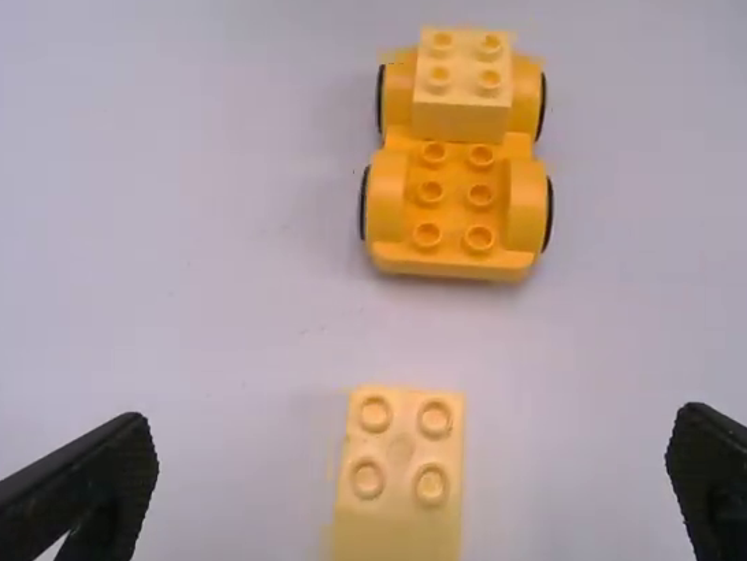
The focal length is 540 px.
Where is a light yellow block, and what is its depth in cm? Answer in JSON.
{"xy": [400, 479], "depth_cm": 13.3}
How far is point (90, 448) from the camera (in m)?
0.077
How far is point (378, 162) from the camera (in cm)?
16.8
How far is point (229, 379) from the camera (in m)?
0.167
